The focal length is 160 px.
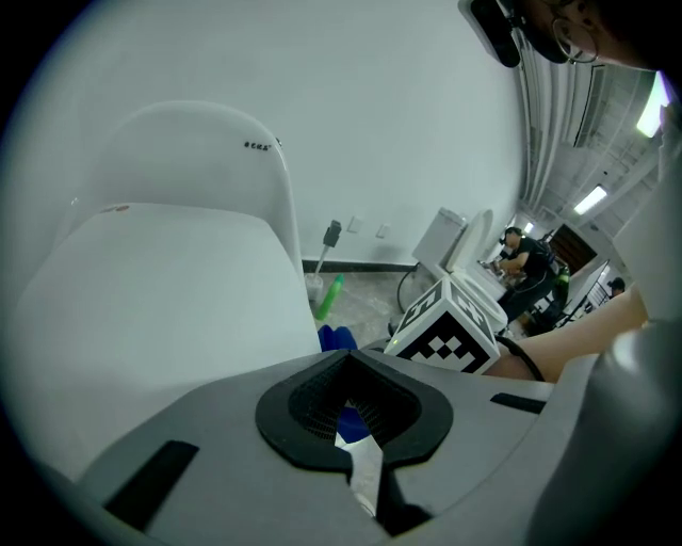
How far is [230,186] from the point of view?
0.238 m

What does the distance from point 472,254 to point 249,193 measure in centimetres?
122.5

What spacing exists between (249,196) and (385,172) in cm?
75.7

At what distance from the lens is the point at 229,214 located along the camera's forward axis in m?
0.224

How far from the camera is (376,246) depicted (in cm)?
112.7

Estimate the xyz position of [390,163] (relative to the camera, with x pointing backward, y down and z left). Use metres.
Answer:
(-0.748, -0.577, -0.248)

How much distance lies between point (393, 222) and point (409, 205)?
0.164 meters

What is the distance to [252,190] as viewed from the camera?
0.256 meters

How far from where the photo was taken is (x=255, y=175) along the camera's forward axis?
0.816ft

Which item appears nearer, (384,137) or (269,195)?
(269,195)

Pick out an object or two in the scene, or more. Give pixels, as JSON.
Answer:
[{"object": "lid", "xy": [161, 310]}]

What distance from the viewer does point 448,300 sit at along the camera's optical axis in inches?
3.65

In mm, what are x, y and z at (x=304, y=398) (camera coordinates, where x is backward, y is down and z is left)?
(-63, 59, 19)

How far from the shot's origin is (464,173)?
1034 mm

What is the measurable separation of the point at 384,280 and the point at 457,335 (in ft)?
3.989

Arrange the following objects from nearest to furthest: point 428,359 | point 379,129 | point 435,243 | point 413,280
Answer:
1. point 428,359
2. point 379,129
3. point 435,243
4. point 413,280

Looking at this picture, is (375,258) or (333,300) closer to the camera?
(333,300)

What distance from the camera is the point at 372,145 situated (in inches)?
25.38
